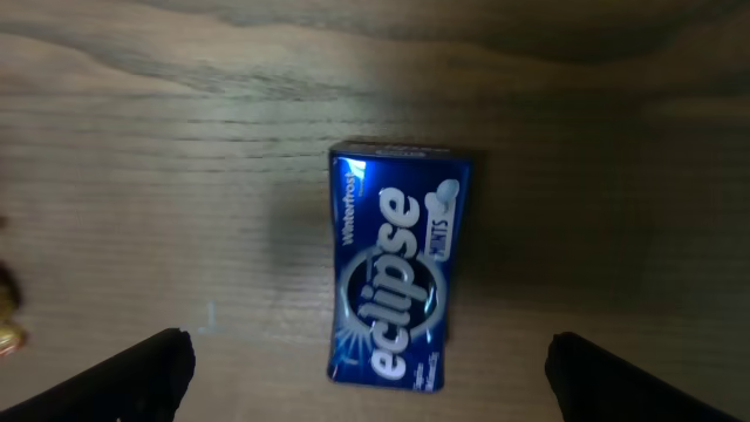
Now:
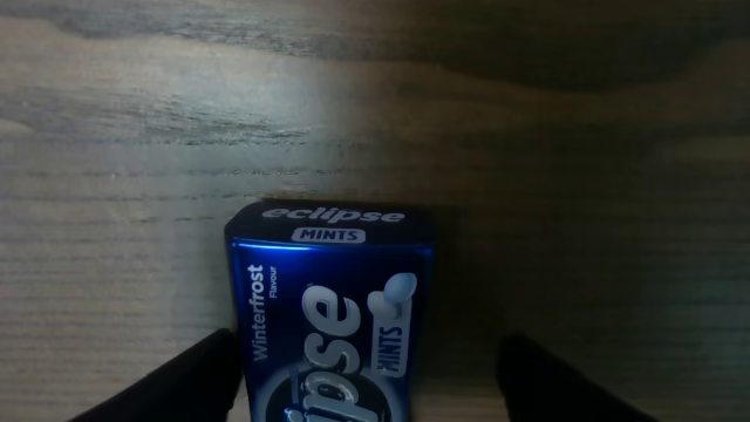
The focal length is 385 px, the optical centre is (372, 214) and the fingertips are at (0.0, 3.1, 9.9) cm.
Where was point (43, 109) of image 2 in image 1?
[202, 75]
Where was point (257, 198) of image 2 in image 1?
[341, 140]
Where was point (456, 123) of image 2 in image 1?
[488, 87]
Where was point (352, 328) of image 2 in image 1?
[413, 220]
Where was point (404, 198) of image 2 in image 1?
[449, 142]
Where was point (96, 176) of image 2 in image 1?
[229, 123]
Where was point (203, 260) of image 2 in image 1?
[297, 187]
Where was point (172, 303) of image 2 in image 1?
[271, 220]
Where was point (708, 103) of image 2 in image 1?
[681, 72]
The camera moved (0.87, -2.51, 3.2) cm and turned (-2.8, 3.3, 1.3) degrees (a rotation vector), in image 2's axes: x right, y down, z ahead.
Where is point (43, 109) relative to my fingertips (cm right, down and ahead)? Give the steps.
Match in image 1: (202, 75)
Lens distortion: small
Without the rotation = (202, 75) rotated by (2.8, -3.3, -1.3) degrees = (168, 53)
Shift in x = 168 - 43 = 125 px
Pixels from centre = 168 - 372 = -204 px
Depth = (focal length * move right - pixels from centre * move ahead) / shift = (385 * 0.87 - (-204) * 3.2) / 125 = (334.95 - (-652.8)) / 125 = 987.75 / 125 = 7.9 cm
Right of the camera = (x - centre x) * depth / focal length = (43 - 372) * 7.9 / 385 = -6.8 cm
Down from the camera = (y - centre y) * depth / focal length = (109 - 214) * 7.9 / 385 = -2.2 cm
From the fingertips = (right, down, depth) - fingertips = (-6.8, -2.2, 7.9) - (0.0, 3.1, 9.9) = (-6.8, -5.3, -2.0) cm
If I closed now, would that point be between the fingertips? no
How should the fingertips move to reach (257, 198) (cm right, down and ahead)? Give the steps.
Match in image 1: (341, 140)
Lens distortion: small
Without the rotation = (341, 140) rotated by (2.8, -3.3, -1.3) degrees = (316, 121)
Shift in y = 121 - 198 = -77 px
Pixels from centre = 121 - 214 = -93 px
Depth = (focal length * move down - pixels from centre * move ahead) / shift = (385 * (-2.51) - (-93) * 3.2) / (-77) = (-966.35 - (-297.6)) / (-77) = -668.75 / (-77) = 8.7 cm
Right of the camera = (x - centre x) * depth / focal length = (257 - 372) * 8.7 / 385 = -2.6 cm
Down from the camera = (y - centre y) * depth / focal length = (198 - 214) * 8.7 / 385 = -0.4 cm
From the fingertips = (right, down, depth) - fingertips = (-2.6, -0.4, 8.7) - (0.0, 3.1, 9.9) = (-2.6, -3.5, -1.2) cm
If I closed now, would that point be between the fingertips? no
